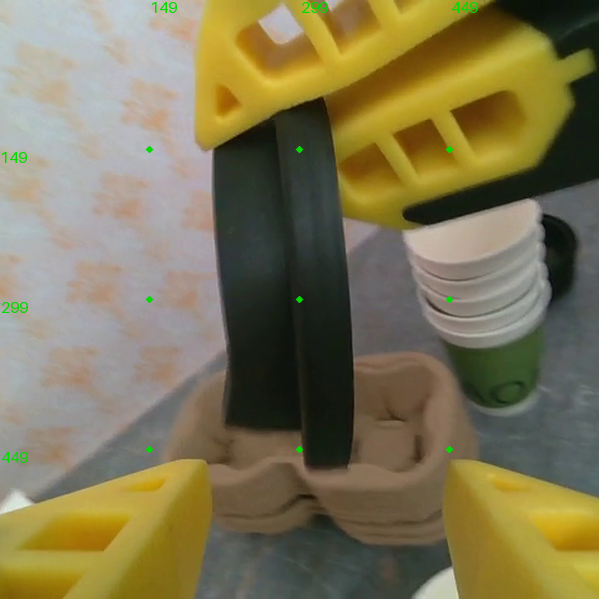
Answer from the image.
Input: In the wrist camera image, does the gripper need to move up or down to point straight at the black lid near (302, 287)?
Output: Up
